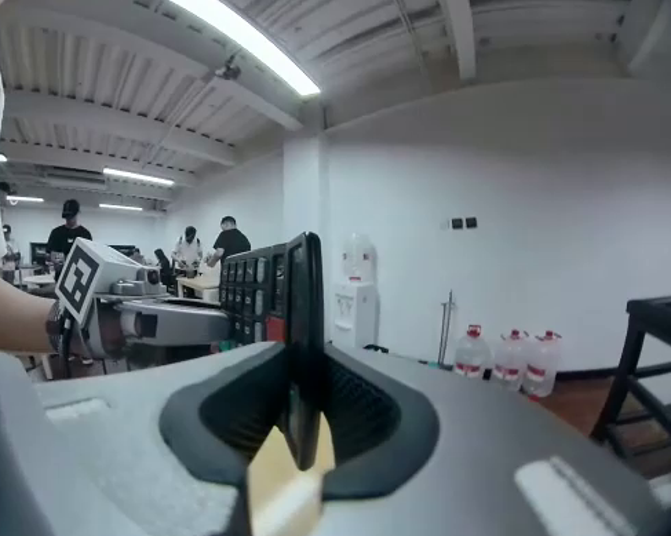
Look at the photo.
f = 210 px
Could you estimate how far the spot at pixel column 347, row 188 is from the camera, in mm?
The distance from the camera to the spot at pixel column 347, row 188 is 2010 mm.

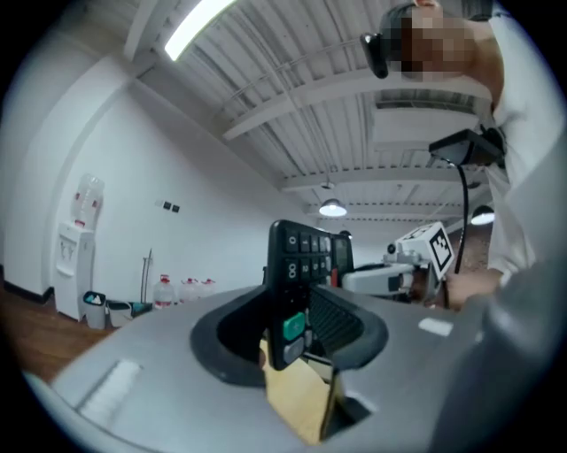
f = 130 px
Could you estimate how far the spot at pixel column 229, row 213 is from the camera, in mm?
The distance from the camera to the spot at pixel column 229, row 213 is 2089 mm.

